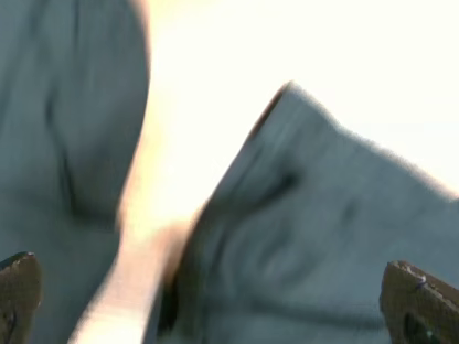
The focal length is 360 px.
- Along the approach direction, how far must the gripper still advance to reach the black garment at (9, 108)? Answer in mm.
= 159
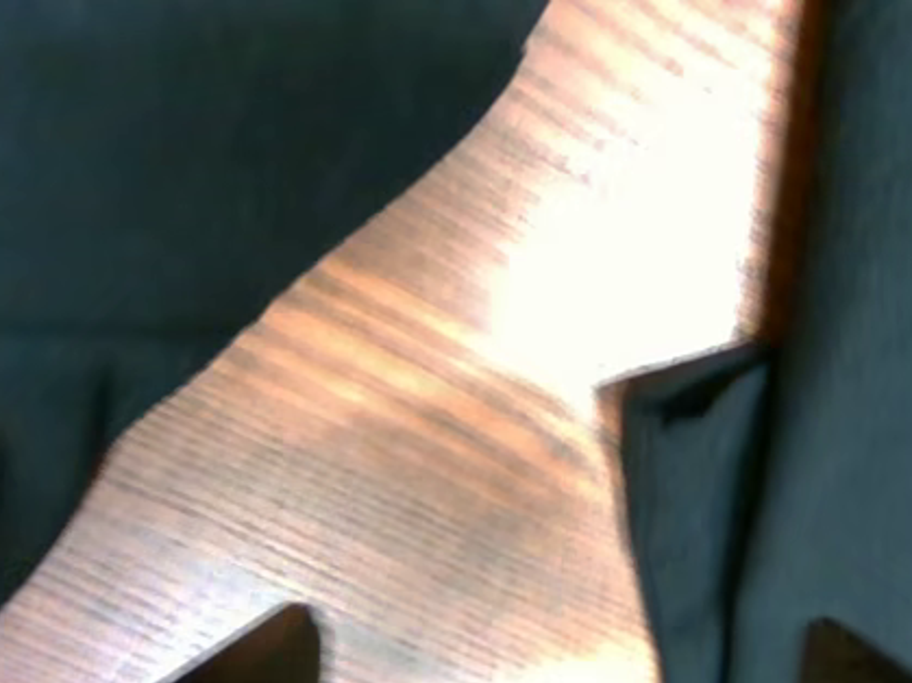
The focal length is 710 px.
- Along the approach direction, how far must the gripper still advance to reach the black garment at (133, 151)? Answer in mm.
= 55
